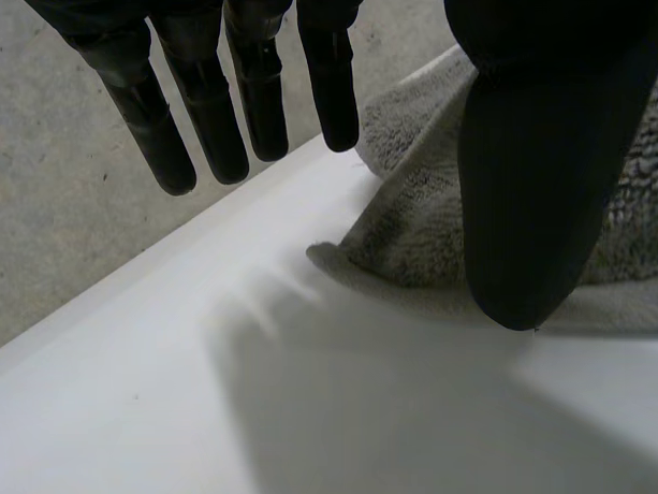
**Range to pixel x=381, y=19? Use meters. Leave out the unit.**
0.625

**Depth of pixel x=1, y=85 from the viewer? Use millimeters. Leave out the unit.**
451

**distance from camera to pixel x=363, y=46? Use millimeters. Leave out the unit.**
620

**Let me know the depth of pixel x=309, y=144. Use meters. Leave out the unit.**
0.590

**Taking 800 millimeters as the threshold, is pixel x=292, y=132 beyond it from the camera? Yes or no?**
no

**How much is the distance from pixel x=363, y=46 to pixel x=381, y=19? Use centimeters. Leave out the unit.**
5.2

